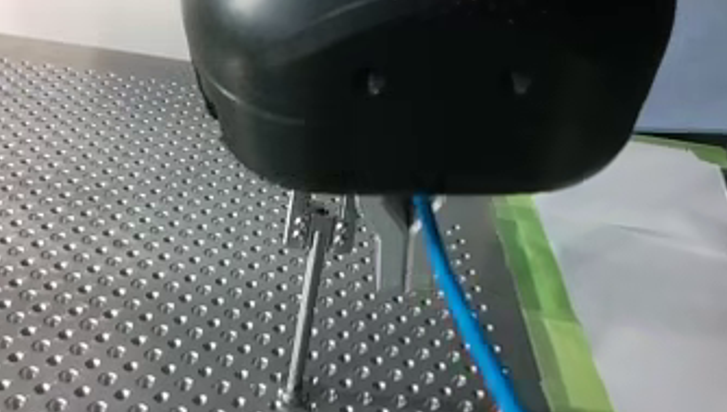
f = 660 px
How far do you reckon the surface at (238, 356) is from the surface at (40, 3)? ~90.3 cm
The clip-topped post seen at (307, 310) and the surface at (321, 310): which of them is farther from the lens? The surface at (321, 310)
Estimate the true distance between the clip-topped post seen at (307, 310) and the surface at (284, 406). ~6.5 cm
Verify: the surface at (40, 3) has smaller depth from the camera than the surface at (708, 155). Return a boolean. False
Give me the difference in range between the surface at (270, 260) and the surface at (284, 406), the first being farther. ~11.0 cm
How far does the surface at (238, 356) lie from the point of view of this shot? ~38.0 cm
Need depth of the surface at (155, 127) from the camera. ~59.5 cm
